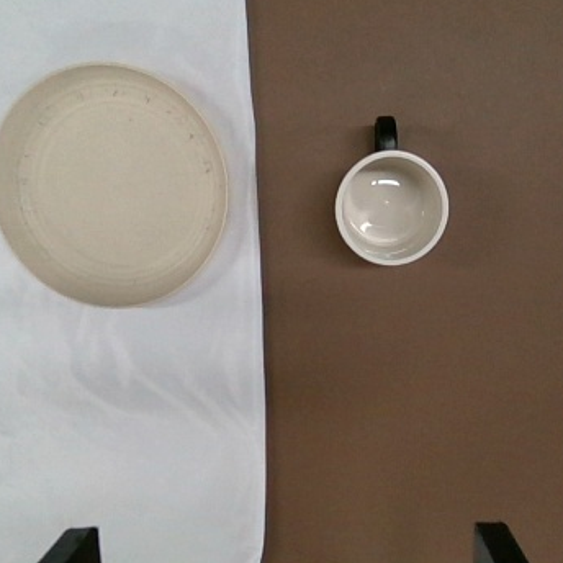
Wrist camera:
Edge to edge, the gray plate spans 23 centimeters.
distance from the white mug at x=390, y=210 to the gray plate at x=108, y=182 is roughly 27 centimeters
